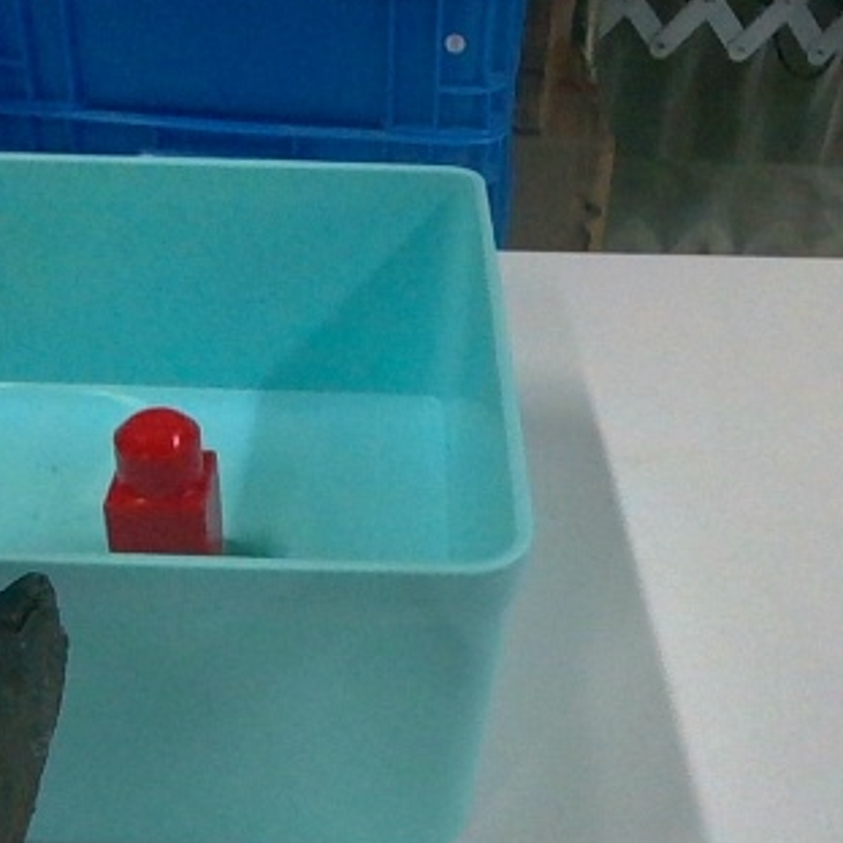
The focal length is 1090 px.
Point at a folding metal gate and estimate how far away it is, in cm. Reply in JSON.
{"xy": [806, 4], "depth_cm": 142.3}
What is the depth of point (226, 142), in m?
0.623
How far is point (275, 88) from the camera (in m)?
0.614
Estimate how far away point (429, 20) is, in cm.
58.8
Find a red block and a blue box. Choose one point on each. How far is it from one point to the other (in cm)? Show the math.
Red block: at (161, 489), depth ≈ 31.8 cm
Blue box: at (207, 706), depth ≈ 22.9 cm
Difference across the image ≈ 4.8 cm
Depth difference = 31.8 - 22.9 = 8.9 cm
Straight-line distance = sqrt(difference across the image^2 + depth difference^2) = sqrt(4.8^2 + 8.9^2) = 10.1 cm
